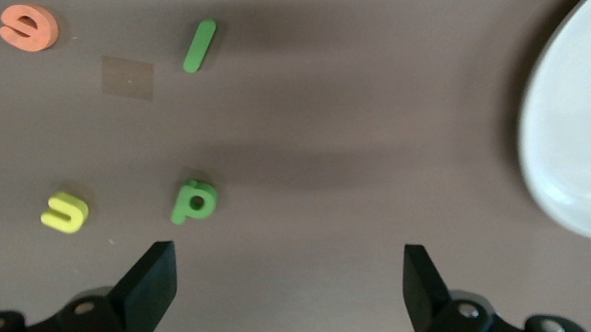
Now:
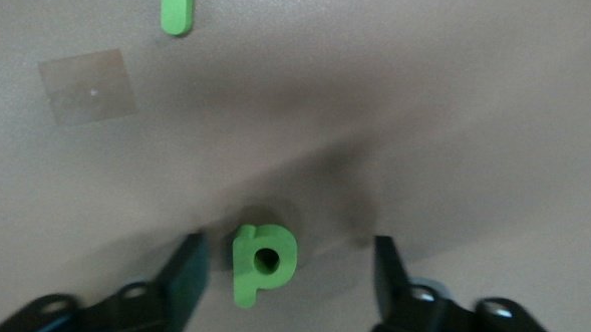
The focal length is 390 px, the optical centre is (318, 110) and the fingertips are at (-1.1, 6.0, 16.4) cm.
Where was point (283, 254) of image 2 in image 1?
[208, 201]
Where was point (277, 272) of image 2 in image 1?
[201, 210]
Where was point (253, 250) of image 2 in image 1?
[191, 195]
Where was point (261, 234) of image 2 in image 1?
[198, 187]
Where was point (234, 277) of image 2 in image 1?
[175, 206]
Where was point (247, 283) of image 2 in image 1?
[182, 211]
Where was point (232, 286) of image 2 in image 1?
[172, 210]
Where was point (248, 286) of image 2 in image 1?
[182, 213]
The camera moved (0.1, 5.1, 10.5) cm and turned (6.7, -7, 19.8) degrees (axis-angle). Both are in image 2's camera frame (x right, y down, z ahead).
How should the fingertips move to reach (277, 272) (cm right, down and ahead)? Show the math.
In image 1: (201, 210)
Lens distortion: small
Without the rotation = (201, 210) rotated by (-6.7, 7, -19.8) degrees = (296, 283)
Parallax in x = 296 - 277 = 19 px
Pixels from centre = 296 - 318 = -22 px
Depth = (focal length × move right - pixels from centre × move ahead) / parallax = (390 × 0.1 - (-22) × 10.5) / 19 = (39 - (-231)) / 19 = 270 / 19 = 14.2 cm
Right of the camera = (x - centre x) × depth / focal length = (277 - 318) × 14.2 / 390 = -1.5 cm
Down from the camera = (y - centre y) × depth / focal length = (272 - 110) × 14.2 / 390 = 5.9 cm
Offset = (right, down, depth) - fingertips = (-1.5, 5.9, 14.2) - (-1.1, 6.0, 16.4) = (-0.4, -0.1, -2.2) cm
Would closing now pinch that exact spot? yes
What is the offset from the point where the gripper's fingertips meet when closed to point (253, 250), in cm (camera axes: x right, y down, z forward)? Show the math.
In image 1: (191, 195)
Lens distortion: small
Without the rotation = (191, 195) rotated by (-6.7, 7, -19.8) degrees = (281, 271)
Parallax in x = 281 - 253 = 28 px
Pixels from centre = 281 - 318 = -37 px
Depth = (focal length × move right - pixels from centre × move ahead) / parallax = (390 × 0.1 - (-37) × 10.5) / 28 = (39 - (-388.5)) / 28 = 427.5 / 28 = 15.3 cm
Right of the camera = (x - centre x) × depth / focal length = (253 - 318) × 15.3 / 390 = -2.5 cm
Down from the camera = (y - centre y) × depth / focal length = (250 - 110) × 15.3 / 390 = 5.5 cm
Offset = (right, down, depth) - fingertips = (-2.5, 5.5, 15.3) - (-1.1, 6.0, 16.4) = (-1.4, -0.5, -1.1) cm
Would closing now pinch that exact spot? yes
